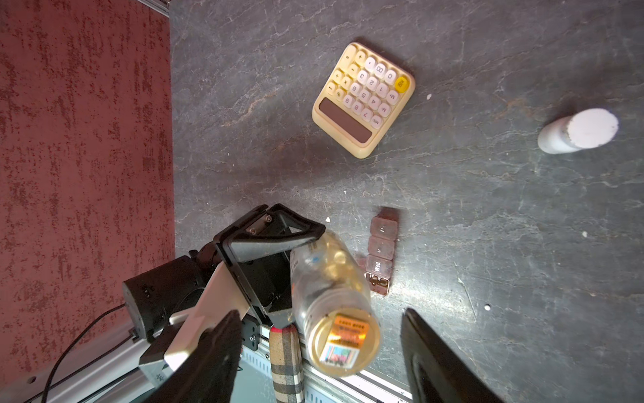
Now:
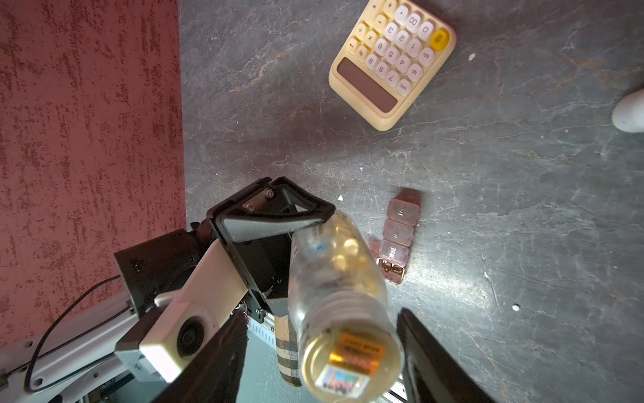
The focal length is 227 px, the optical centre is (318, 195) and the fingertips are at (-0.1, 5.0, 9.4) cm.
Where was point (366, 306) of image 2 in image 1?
[354, 296]
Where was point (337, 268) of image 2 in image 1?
[330, 276]
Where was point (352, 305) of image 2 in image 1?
[343, 296]
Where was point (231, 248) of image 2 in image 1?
[236, 268]
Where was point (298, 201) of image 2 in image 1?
[293, 224]
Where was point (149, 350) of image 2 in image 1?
[173, 358]
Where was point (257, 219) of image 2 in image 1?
[260, 240]
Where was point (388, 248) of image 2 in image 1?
[374, 263]
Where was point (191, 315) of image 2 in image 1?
[206, 327]
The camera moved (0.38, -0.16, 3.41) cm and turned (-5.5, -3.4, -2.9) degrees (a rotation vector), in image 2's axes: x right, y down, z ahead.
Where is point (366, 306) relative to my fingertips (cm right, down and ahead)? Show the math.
In image 1: (354, 296)
Lens distortion: small, but non-square pixels can throw off triangulation
Depth by eye ~ 8.7 cm
Right of the camera ~ 1.8 cm
Down from the camera ~ 4.0 cm
Offset = (right, down, depth) - fingertips = (1.8, 4.0, 8.7) - (-0.1, 5.0, 9.4) = (1.9, -1.0, -0.7) cm
Would closing now pinch that exact spot? maybe
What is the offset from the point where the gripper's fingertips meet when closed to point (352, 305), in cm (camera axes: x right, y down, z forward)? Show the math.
In image 1: (343, 296)
Lens distortion: small
Corrected for the turn = (343, 296) rotated by (5.5, 3.4, 2.9) degrees = (351, 273)
Parallax in y = 273 - 305 = -32 px
Pixels from centre = 273 - 195 = 78 px
Depth = (focal length * move down - pixels from centre * move ahead) / parallax = (227 * (-0.16) - 78 * 3.41) / (-32) = (-36.32 - 265.98) / (-32) = -302.3 / (-32) = 9.4 cm
Right of the camera ~ 1.4 cm
Down from the camera ~ 4.3 cm
Offset = (right, down, depth) - fingertips = (1.4, 4.3, 9.4) - (-0.1, 5.0, 9.4) = (1.5, -0.7, 0.0) cm
Would closing now pinch that exact spot? yes
